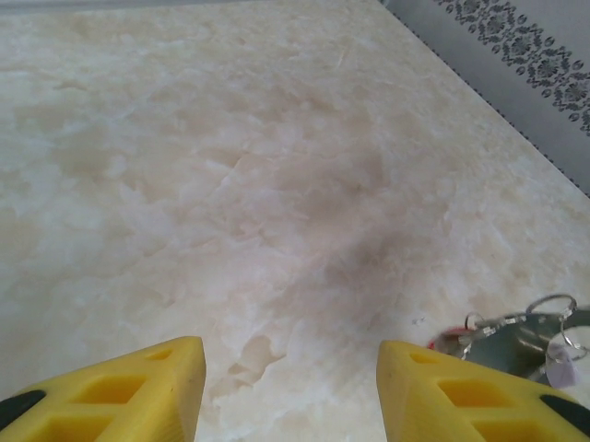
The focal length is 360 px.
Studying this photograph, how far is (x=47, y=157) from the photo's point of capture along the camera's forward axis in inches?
11.89

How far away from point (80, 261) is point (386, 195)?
310mm

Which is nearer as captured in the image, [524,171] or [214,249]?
[214,249]

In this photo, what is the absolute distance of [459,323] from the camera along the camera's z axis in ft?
1.156

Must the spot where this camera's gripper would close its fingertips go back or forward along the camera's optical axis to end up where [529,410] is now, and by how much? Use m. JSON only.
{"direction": "back", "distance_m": 0.034}

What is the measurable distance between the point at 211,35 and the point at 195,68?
3.01 inches

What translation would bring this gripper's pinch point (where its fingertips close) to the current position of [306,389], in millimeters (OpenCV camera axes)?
(13, 91, 179)

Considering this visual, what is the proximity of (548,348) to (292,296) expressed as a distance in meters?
0.181

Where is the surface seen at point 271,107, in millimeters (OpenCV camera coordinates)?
(-21, -138, 429)

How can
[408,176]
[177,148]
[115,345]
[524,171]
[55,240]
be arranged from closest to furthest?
[115,345], [55,240], [177,148], [408,176], [524,171]

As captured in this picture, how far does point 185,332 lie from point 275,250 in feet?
0.346

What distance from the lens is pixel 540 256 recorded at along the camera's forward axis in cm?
44.8

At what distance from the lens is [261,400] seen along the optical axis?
0.259 metres

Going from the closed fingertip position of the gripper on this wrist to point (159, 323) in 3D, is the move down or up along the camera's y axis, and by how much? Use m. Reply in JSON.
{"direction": "down", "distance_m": 0.038}

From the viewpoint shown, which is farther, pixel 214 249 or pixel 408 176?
pixel 408 176

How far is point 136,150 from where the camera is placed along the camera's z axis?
335 mm

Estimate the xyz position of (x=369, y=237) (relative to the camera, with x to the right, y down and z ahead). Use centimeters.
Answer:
(8.2, 1.3, 37.3)

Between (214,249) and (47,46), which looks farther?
(47,46)

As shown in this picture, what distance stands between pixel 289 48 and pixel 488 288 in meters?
0.401

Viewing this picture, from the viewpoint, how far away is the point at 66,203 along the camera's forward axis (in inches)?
11.31

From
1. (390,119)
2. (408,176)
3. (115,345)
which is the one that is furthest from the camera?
(390,119)

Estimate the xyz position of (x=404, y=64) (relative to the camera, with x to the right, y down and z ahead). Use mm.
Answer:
(190, -262, 594)

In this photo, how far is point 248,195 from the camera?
35.0 cm

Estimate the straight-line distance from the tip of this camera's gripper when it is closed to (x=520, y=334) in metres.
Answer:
0.159

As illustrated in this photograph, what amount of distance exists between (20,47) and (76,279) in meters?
0.258

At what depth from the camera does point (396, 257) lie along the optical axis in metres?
0.371

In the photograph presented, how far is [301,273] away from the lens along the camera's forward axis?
1.064ft
